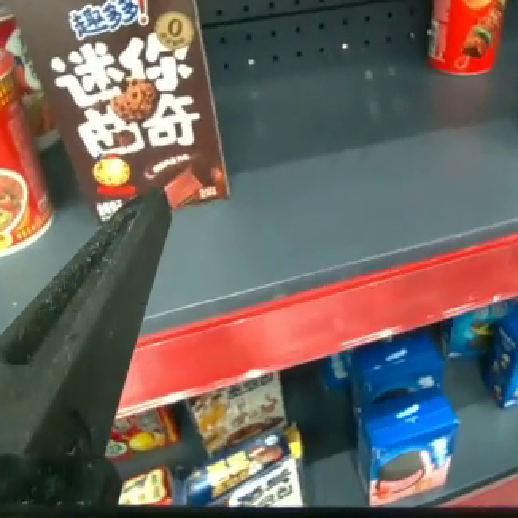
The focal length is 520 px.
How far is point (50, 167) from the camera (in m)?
0.37
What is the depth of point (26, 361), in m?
0.08
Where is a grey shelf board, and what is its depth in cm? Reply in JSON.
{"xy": [391, 170], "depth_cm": 37.9}
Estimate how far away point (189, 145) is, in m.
0.32
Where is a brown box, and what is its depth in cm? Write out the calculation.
Position in the image: (108, 18)
Edges: (48, 100), (206, 73)
Size in the image = sqrt((206 - 48)**2 + (100 - 73)**2) = 160 px
Physical size ~ 8.4 cm
Depth = focal length * physical size / size in the image = 520 * 8.4 / 160 = 27.3 cm
